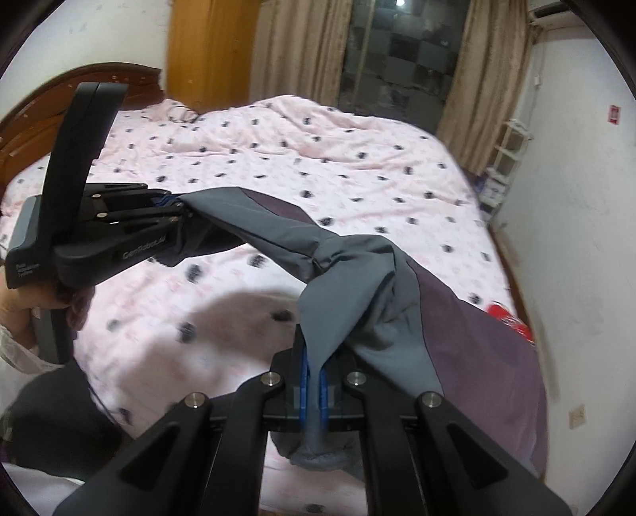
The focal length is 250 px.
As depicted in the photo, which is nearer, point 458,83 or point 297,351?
point 297,351

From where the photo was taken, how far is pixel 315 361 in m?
0.092

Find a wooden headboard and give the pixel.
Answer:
(48,103)

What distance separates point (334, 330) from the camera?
10.1 centimetres

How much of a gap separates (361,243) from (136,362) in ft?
1.036

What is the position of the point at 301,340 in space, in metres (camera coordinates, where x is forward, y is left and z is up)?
(0.104, 0.004, -0.033)

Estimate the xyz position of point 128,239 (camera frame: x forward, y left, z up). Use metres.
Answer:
(0.103, 0.098, 0.014)

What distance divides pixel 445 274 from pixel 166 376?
0.529m

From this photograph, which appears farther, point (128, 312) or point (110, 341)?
point (128, 312)

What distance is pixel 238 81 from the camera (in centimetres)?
160.9

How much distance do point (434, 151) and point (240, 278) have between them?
2.682 ft

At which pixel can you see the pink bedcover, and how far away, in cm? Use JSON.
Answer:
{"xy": [318, 159], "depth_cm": 81.4}

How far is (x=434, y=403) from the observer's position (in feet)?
0.206

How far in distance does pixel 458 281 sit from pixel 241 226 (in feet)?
1.532

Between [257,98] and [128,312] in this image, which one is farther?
[257,98]

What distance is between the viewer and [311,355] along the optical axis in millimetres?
94

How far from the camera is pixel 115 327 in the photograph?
269 mm

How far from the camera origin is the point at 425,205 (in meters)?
0.654

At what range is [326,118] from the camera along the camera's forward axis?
0.809m
